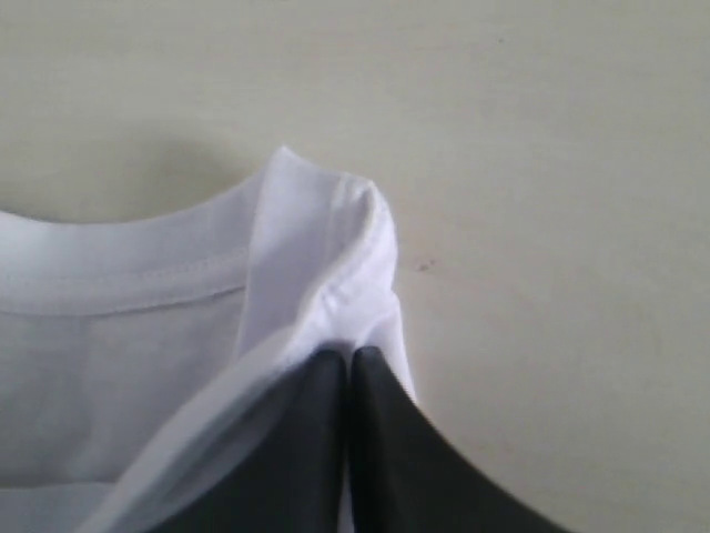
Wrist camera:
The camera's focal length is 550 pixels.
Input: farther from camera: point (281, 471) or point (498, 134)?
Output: point (498, 134)
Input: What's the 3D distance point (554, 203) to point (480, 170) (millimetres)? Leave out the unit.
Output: 18
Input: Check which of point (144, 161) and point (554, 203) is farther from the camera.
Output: point (144, 161)
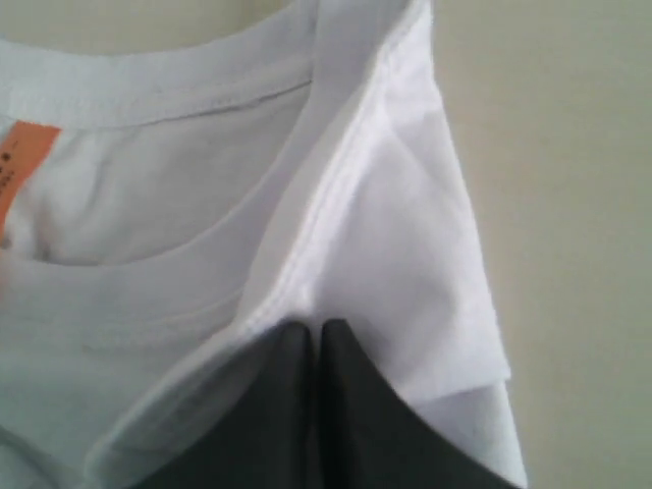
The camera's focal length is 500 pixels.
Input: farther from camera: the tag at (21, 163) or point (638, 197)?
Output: tag at (21, 163)
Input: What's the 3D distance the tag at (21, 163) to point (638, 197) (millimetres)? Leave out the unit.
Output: 166
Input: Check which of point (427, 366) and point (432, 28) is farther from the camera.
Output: point (432, 28)
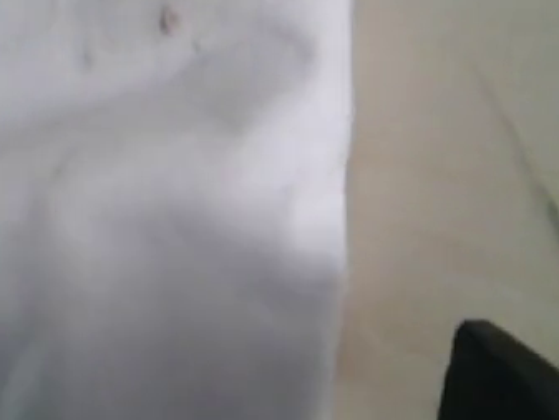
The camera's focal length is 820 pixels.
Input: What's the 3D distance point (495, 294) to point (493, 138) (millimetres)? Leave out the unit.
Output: 26
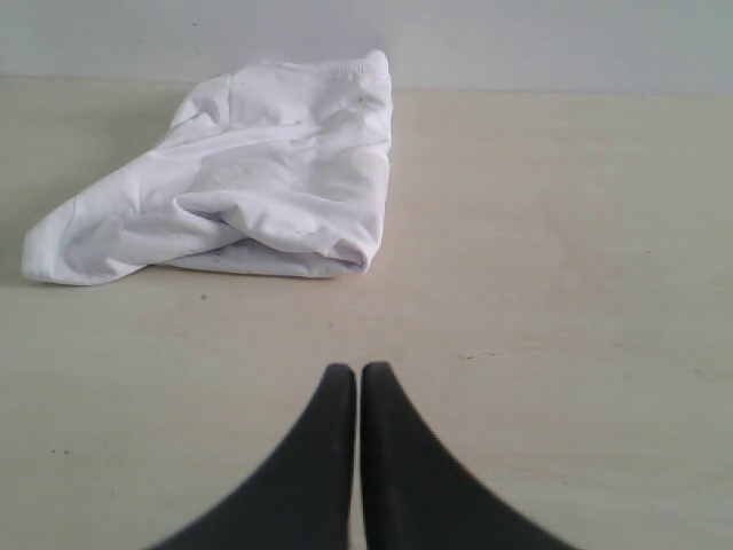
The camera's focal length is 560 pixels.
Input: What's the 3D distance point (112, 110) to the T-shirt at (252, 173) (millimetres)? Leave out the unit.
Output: 261
